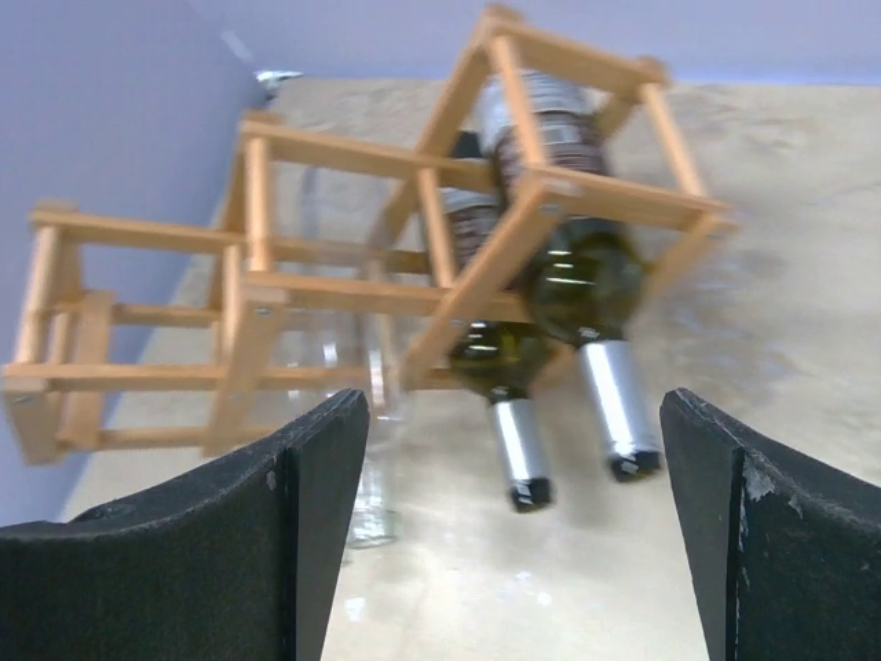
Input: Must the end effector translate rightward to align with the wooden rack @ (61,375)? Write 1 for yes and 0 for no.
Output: 0
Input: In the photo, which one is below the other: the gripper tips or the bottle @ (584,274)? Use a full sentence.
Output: The gripper tips appear below the bottle @ (584,274) in the photo.
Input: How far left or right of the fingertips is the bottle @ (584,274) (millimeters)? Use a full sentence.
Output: The off-center distance of the bottle @ (584,274) from the gripper centerline is 35 mm to the right.
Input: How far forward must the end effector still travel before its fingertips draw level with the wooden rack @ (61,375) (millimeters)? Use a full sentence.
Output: To be level with the wooden rack @ (61,375), the gripper must still advance 105 mm.
